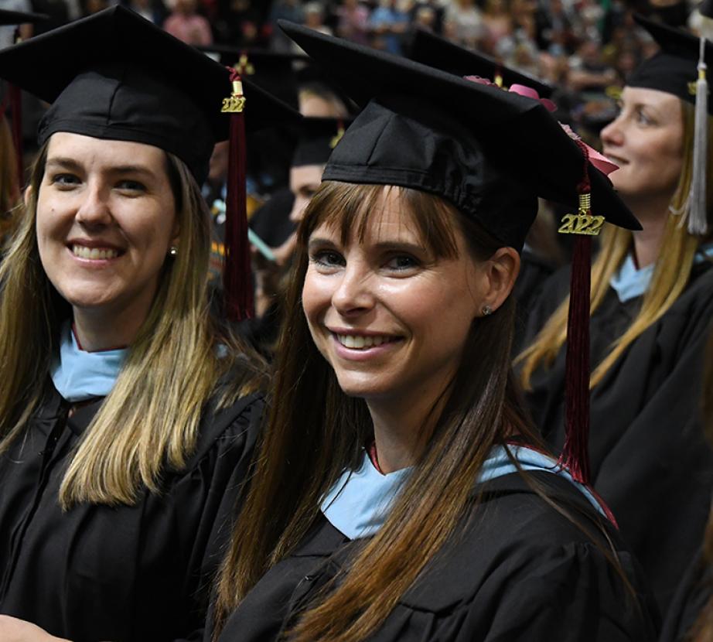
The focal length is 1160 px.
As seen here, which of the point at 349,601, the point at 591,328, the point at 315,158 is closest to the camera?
the point at 349,601

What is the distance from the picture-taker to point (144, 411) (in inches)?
99.3

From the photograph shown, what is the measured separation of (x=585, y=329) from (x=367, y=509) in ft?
1.64

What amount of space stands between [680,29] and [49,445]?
2414mm

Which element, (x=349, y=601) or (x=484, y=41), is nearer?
(x=349, y=601)

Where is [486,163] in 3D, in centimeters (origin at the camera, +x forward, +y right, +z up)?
(192, 21, 26)

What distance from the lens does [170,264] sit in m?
2.71

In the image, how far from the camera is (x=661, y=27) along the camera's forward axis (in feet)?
12.3

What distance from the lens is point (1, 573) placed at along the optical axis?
2564 millimetres

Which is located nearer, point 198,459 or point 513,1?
point 198,459

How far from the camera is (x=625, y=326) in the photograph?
376 centimetres

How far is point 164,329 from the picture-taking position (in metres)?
2.62

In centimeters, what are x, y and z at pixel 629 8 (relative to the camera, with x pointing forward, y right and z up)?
(1455, 342, 390)

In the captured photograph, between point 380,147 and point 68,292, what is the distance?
98 cm

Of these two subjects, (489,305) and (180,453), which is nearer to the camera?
(489,305)

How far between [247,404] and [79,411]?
1.35 feet

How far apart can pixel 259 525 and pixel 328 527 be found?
0.16 m

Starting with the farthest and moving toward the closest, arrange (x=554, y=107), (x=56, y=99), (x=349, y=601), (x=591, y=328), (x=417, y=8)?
(x=417, y=8)
(x=591, y=328)
(x=56, y=99)
(x=554, y=107)
(x=349, y=601)

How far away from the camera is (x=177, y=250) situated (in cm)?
267

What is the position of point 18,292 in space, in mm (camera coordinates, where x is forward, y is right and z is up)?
(2783, -809, 67)

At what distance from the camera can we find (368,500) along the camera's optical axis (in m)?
2.03

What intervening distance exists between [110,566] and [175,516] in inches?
6.5

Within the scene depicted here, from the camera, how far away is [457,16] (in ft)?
46.0
